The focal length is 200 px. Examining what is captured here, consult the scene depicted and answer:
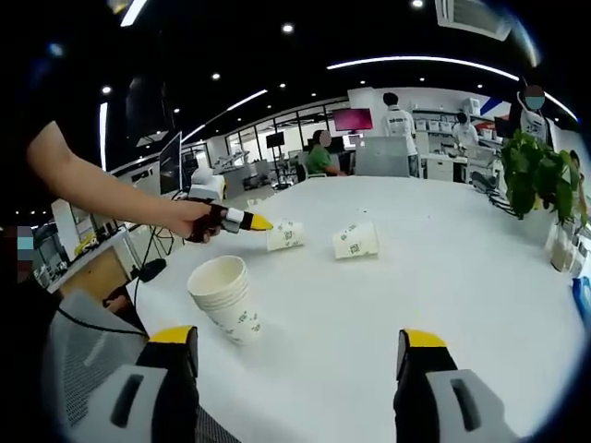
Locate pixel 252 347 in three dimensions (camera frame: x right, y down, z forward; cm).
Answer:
(-5.8, 14.4, 22.0)

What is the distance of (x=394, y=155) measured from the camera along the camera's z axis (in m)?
1.323

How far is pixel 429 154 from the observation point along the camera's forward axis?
2255 millimetres

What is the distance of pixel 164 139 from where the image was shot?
4168mm

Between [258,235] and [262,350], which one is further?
[258,235]

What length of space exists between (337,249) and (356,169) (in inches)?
54.91

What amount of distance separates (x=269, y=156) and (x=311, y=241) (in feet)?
17.990

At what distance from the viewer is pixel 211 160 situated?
16.493 feet

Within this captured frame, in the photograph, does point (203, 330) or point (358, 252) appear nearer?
point (203, 330)

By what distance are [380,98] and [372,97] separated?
0.714 feet

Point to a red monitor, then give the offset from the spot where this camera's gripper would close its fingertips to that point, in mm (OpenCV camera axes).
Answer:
[353,118], offset (866, -1901, 2401)

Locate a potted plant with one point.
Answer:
(536, 171)

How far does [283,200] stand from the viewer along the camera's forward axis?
848 mm

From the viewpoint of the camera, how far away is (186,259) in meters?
0.489

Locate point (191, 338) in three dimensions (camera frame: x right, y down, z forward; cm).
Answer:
(-5.9, 5.7, 8.7)

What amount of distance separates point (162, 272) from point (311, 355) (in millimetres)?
465

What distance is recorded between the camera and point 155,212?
282mm

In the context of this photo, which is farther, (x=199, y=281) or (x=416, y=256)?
(x=416, y=256)

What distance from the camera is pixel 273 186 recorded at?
5.109 meters
